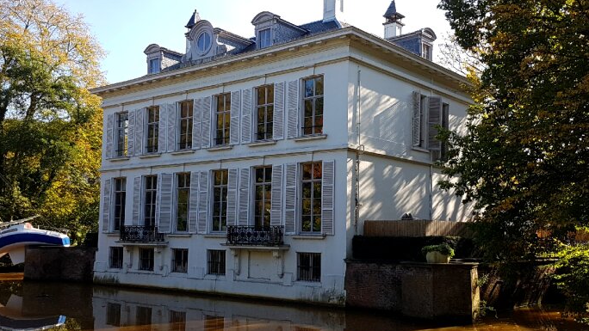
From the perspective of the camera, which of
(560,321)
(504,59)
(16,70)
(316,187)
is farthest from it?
(16,70)

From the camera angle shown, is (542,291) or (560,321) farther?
(542,291)

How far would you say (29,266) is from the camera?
1101 inches

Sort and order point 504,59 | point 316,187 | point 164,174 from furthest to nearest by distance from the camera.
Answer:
point 164,174
point 316,187
point 504,59

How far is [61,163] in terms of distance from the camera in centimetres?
3200

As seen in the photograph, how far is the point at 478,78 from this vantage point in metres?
17.5

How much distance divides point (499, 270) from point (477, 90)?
12.8 ft

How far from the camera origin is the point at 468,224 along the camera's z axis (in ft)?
41.8

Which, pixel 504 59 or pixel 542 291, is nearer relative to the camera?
pixel 504 59

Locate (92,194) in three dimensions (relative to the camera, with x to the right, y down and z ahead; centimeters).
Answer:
(-1118, 164, 3467)

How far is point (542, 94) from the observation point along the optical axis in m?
9.53

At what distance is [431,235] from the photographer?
17032mm

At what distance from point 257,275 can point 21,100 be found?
18.8 m

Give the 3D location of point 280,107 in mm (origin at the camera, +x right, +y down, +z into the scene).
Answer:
(-470, -1955, 20865)

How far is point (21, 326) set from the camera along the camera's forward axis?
14.4 meters

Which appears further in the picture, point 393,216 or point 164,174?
point 164,174

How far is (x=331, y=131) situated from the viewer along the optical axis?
63.1ft

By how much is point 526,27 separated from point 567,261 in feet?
15.2

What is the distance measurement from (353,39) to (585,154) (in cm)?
1037

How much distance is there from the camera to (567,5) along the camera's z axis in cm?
979

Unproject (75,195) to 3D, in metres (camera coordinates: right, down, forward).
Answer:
(-12.06, 1.67, 34.47)

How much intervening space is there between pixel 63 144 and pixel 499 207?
2548cm

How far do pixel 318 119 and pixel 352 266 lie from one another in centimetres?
496
